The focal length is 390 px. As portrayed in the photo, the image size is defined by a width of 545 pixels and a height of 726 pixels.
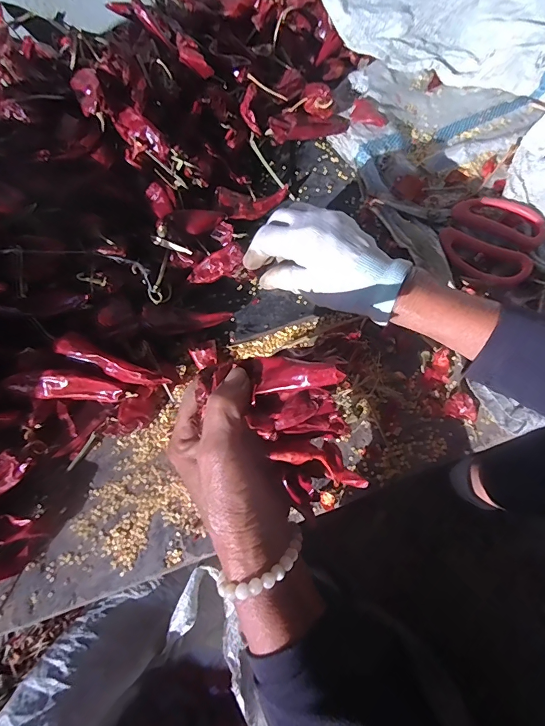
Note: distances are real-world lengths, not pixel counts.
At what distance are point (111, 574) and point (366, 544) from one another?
0.496 m

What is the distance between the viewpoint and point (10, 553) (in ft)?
1.168

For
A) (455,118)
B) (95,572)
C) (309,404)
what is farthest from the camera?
(455,118)

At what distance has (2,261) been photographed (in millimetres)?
345

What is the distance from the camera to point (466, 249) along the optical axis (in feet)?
1.394

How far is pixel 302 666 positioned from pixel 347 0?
694 mm

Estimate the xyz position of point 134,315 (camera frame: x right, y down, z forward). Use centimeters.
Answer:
(-13.5, -4.6, 38.3)

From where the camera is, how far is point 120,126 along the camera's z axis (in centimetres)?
40.9

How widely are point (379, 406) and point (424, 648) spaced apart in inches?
18.16

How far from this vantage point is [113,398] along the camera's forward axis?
0.359 metres

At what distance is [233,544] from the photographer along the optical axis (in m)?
0.232

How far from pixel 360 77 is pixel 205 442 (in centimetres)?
52.8

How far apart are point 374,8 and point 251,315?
1.469 ft

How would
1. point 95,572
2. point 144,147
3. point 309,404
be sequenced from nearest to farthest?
1. point 309,404
2. point 95,572
3. point 144,147

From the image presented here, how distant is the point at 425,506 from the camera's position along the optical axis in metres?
0.751

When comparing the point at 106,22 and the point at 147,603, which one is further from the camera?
the point at 106,22

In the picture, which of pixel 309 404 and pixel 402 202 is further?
pixel 402 202

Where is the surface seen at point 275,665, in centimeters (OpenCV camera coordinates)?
(0.2, 17.1, 22.2)

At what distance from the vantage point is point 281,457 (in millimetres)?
247

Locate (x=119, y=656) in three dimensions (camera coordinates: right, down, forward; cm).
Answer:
(-17.8, 34.1, 45.6)

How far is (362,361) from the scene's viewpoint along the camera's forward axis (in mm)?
400

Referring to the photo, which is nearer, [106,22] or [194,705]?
[194,705]

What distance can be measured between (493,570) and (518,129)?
0.700 metres
